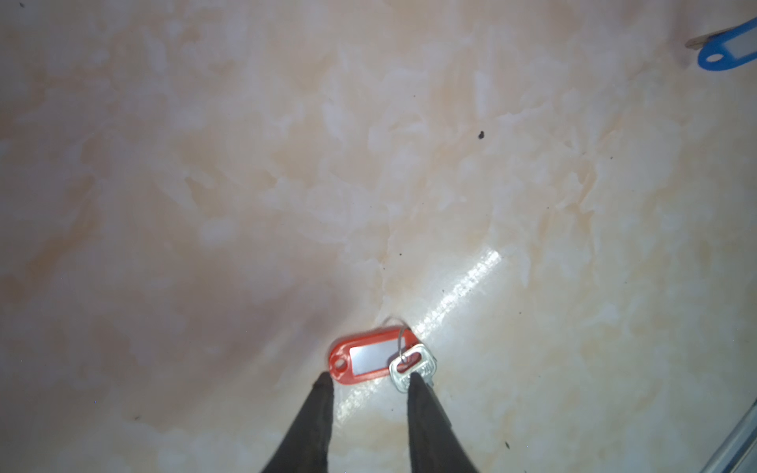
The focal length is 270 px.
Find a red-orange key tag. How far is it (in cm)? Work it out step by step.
Location: (361, 357)
Opposite edges: (329, 366), (419, 342)
Size in pixels = sqrt((419 - 329)^2 + (366 - 342)^2) = 93 px
True size ≈ 4.9 cm
Distance = focal length * true size / size in pixels = 270 * 4.9 / 93 = 14.2 cm
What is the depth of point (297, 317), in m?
0.14
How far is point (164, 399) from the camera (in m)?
0.13
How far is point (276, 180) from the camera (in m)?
0.13
